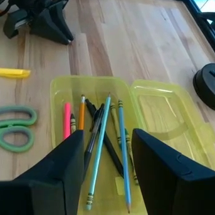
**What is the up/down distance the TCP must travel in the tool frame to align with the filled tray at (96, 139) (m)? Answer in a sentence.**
The filled tray at (96, 139) is 0.115 meters down.

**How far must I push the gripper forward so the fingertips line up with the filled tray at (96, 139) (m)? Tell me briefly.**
Around 0.188 meters to go.

